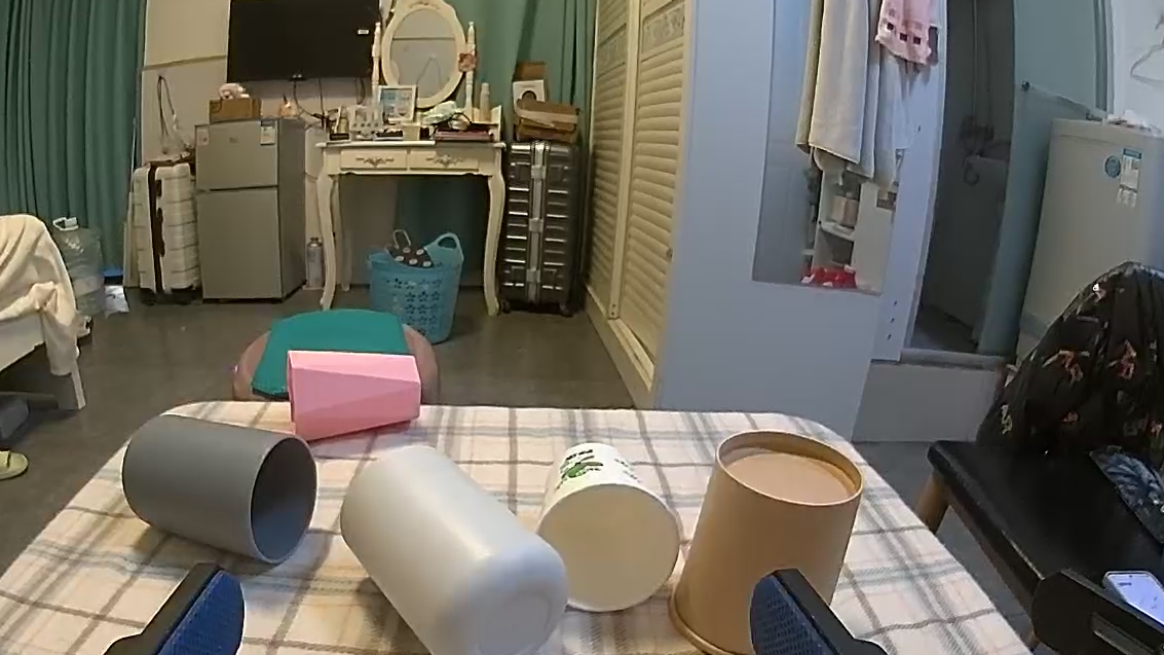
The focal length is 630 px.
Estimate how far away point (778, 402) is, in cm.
155.1
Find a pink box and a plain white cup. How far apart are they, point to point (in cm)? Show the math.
Pink box: at (338, 392), depth ≈ 45.1 cm
Plain white cup: at (463, 573), depth ≈ 24.0 cm
Offset across the image ≈ 12.4 cm
Depth offset = 45.1 - 24.0 = 21.1 cm
Total distance = sqrt(offset across the image^2 + depth offset^2) = sqrt(12.4^2 + 21.1^2) = 24.5 cm
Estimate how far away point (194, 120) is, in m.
2.687
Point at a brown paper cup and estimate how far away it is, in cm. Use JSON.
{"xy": [783, 499], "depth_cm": 24.1}
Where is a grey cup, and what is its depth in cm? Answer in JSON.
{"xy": [240, 489], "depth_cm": 29.9}
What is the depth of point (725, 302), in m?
1.445
